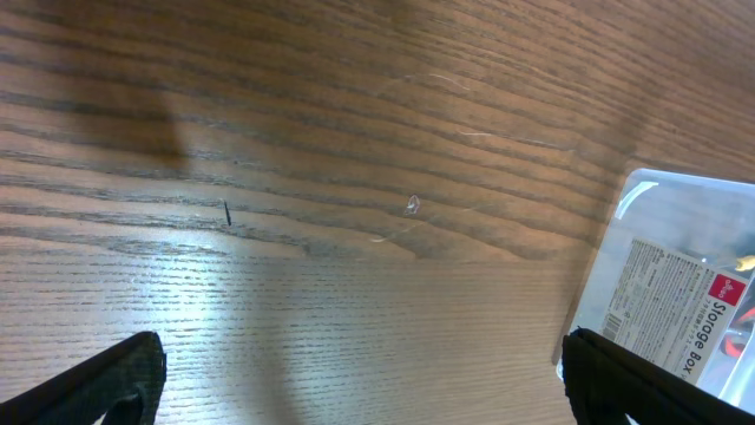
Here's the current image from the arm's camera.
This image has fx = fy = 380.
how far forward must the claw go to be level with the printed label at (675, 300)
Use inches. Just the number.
3.8
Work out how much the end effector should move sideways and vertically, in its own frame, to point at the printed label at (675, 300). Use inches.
right 6.4 / down 2.5
